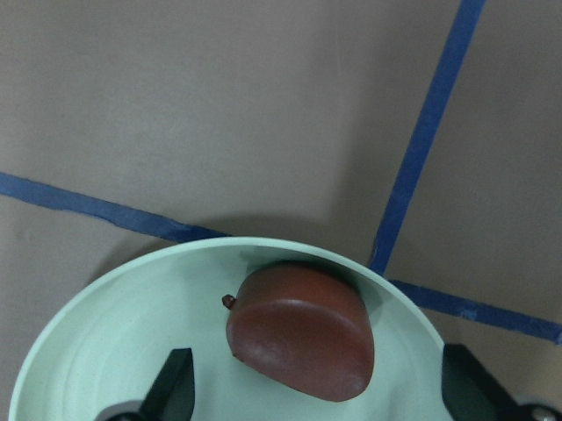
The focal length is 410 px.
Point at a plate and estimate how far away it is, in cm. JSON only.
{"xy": [90, 367], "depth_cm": 18.5}
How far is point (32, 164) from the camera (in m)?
0.172
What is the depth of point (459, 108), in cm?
17.7
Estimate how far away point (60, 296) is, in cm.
18.6
